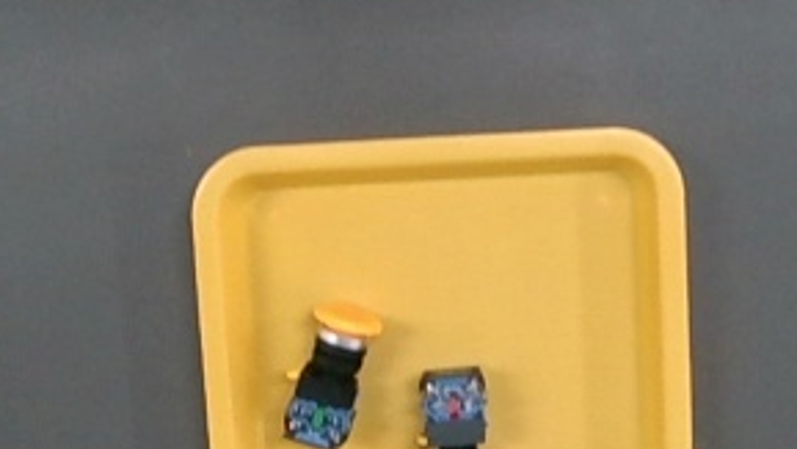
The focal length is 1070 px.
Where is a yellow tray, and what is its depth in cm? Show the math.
Location: (519, 254)
Edge pixels: (210, 444), (686, 421)
Size in pixels = √((686 − 210)² + (444 − 421)²) = 477 px
Real size ≈ 26.2 cm
Depth = focal length × real size / size in pixels = 1070 × 26.2 / 477 = 58.8 cm
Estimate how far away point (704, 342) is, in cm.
60.5
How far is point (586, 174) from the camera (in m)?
0.596
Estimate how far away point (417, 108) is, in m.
0.600
